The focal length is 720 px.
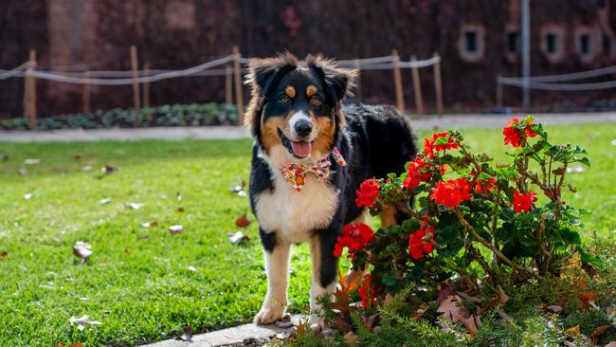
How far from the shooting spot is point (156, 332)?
3801 millimetres

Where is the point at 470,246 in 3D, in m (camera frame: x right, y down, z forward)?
(0.79, 0.35, 3.50)

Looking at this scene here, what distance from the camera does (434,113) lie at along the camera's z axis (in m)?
22.5

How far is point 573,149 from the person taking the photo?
3.52 metres

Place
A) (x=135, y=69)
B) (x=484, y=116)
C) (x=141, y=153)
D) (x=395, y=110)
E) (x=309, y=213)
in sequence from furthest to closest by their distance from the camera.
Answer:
(x=484, y=116) > (x=135, y=69) > (x=141, y=153) > (x=395, y=110) > (x=309, y=213)

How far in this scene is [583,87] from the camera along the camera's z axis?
27516 mm

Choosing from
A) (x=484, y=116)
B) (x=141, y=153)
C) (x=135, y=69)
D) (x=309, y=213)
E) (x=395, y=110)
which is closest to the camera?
(x=309, y=213)

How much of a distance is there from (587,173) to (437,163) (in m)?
5.22

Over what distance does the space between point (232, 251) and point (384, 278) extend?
78.6 inches

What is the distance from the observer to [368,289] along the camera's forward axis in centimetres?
367

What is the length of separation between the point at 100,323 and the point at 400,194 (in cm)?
173

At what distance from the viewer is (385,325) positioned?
3.22 meters

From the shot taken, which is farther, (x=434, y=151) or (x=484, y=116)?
(x=484, y=116)

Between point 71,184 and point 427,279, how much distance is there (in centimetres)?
559

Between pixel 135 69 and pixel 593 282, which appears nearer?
pixel 593 282

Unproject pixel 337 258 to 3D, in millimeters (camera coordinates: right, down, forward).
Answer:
(162, 461, 3922)

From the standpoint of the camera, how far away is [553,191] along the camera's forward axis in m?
3.54

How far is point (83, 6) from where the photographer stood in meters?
18.4

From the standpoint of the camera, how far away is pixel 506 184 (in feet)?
11.5

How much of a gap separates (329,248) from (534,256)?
1.06 m

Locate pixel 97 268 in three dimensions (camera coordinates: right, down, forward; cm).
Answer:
(-142, 64, 488)

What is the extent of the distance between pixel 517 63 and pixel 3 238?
23.6 meters

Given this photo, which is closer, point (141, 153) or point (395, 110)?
point (395, 110)
